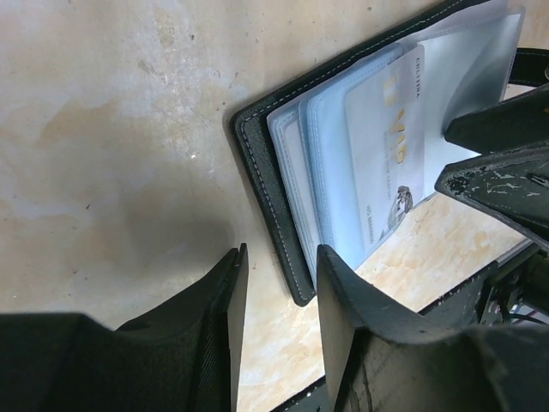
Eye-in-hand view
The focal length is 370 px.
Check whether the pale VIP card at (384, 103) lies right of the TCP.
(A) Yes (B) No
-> (A)
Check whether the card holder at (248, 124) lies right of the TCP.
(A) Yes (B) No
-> (B)
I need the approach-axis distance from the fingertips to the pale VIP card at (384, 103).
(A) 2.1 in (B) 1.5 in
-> (A)
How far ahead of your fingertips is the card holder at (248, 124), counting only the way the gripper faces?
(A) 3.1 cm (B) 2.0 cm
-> (B)
